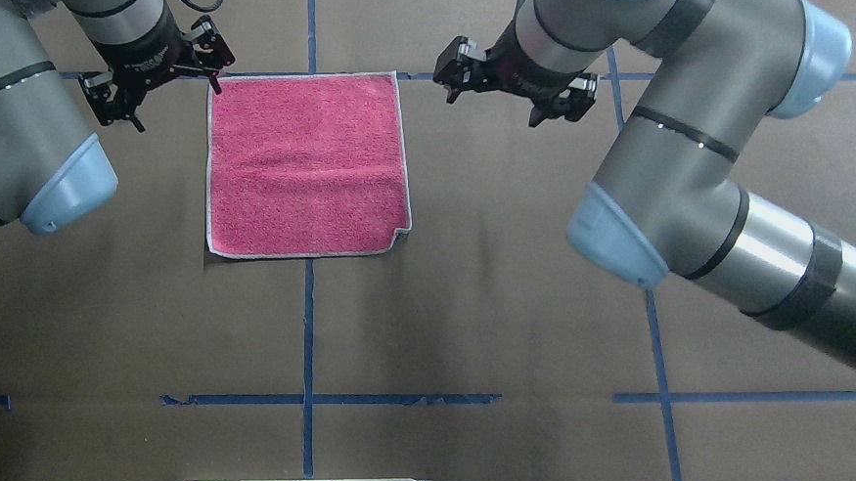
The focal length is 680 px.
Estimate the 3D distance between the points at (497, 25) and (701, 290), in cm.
41.4
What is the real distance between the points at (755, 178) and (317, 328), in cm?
57.7
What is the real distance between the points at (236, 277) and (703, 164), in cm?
51.8
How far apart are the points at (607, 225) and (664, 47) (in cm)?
13.0
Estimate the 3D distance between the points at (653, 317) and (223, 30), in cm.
64.3
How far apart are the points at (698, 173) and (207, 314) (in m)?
0.537
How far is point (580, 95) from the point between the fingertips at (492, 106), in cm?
11.2
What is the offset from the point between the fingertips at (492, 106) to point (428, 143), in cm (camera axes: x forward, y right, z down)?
12.4, -5.0, 3.8
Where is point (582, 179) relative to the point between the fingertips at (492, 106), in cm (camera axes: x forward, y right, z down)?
11.1, 13.9, 8.3
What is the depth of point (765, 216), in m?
0.459
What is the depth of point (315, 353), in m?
0.774
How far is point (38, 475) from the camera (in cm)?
72.7
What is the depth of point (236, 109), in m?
0.877
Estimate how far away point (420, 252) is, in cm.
81.8
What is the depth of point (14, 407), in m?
0.750
